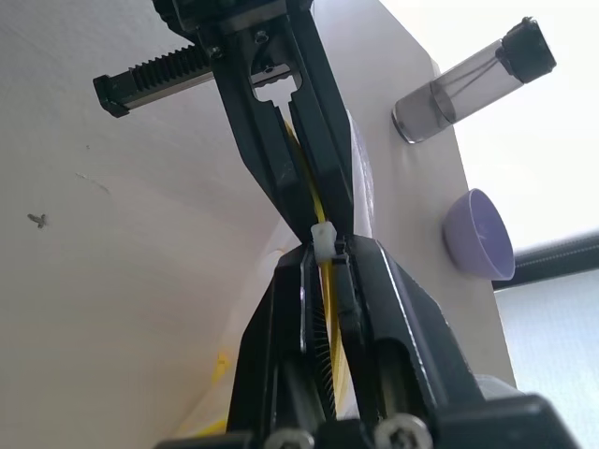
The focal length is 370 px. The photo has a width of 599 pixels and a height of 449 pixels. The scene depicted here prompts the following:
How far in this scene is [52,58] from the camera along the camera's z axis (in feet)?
0.602

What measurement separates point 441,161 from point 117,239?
533mm

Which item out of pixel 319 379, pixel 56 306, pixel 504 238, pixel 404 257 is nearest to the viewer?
pixel 319 379

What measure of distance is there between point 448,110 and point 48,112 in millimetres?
452

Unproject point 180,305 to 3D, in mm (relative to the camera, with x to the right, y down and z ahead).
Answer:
(-62, 43, 196)

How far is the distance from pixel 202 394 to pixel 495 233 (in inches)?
20.93

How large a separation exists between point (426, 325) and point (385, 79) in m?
0.509

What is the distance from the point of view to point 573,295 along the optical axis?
712 millimetres

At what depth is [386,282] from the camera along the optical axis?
72 mm

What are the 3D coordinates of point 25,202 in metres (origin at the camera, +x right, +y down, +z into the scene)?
(-0.117, -0.010, 0.157)

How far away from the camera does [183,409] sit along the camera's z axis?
0.593 ft

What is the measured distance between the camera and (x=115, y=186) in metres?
0.189

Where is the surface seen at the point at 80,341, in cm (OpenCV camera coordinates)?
(-9.3, 5.0, 15.6)

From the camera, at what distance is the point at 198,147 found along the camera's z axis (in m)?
0.237

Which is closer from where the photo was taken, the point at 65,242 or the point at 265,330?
the point at 265,330

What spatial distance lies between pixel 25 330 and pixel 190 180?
11.5cm

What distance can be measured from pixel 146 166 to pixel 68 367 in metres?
0.108

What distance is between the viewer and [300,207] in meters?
0.111

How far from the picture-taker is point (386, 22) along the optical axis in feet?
1.952

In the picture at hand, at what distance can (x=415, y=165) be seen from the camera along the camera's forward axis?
0.505m

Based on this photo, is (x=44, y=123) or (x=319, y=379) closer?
(x=319, y=379)

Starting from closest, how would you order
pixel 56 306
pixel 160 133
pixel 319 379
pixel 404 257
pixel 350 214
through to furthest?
pixel 319 379
pixel 350 214
pixel 56 306
pixel 160 133
pixel 404 257

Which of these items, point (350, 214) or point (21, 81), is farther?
point (21, 81)
